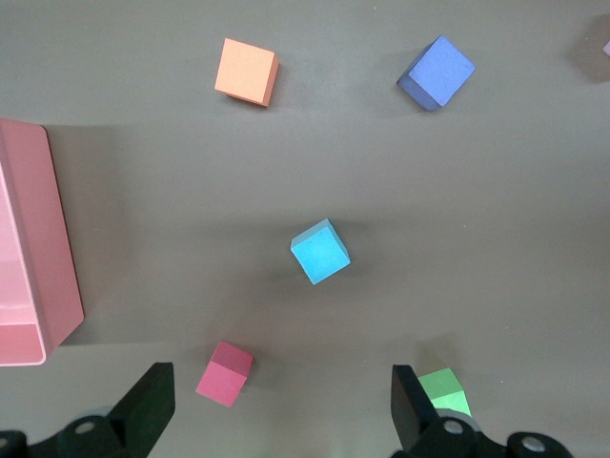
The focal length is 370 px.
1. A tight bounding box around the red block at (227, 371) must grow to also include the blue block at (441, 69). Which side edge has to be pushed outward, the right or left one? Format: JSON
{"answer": "right"}
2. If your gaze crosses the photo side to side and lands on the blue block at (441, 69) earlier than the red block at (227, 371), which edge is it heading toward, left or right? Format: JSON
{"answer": "left"}
